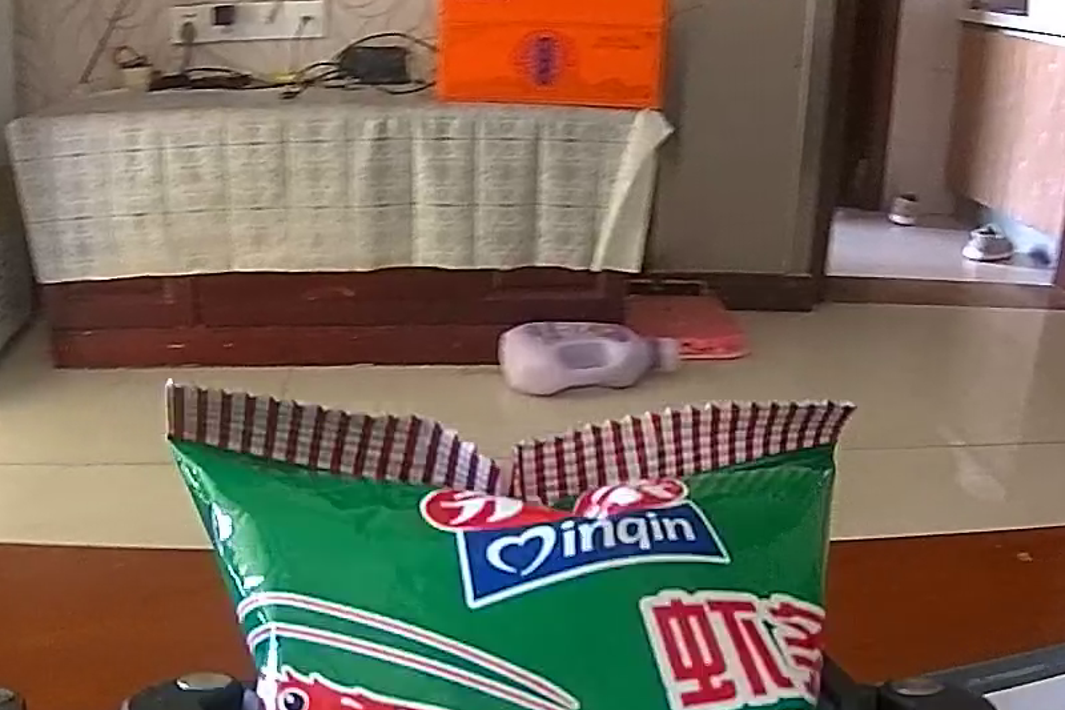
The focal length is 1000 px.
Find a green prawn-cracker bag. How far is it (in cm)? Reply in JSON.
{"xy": [538, 677], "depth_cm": 10.1}
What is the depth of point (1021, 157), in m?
3.139
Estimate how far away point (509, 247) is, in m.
1.845
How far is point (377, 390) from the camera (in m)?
1.822
